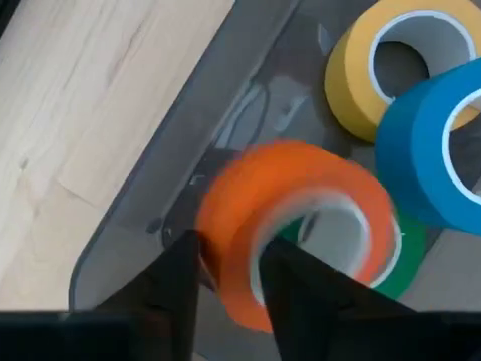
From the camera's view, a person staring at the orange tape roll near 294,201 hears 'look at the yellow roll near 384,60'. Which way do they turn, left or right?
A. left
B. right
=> B. right
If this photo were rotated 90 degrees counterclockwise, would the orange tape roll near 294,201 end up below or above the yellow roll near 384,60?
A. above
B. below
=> B. below
